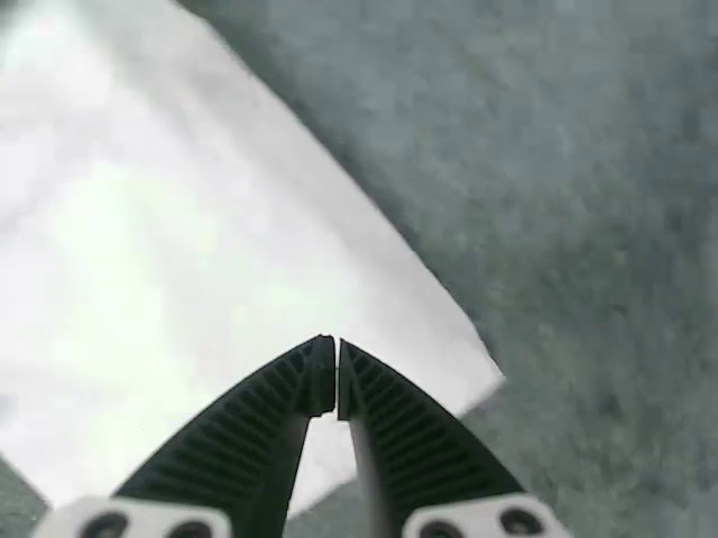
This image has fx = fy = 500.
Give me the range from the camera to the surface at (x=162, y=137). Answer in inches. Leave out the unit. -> 6.2
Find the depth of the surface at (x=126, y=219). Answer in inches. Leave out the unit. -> 6.6
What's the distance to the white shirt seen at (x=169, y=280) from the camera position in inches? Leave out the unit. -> 6.9
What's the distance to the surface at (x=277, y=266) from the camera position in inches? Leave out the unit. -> 6.9
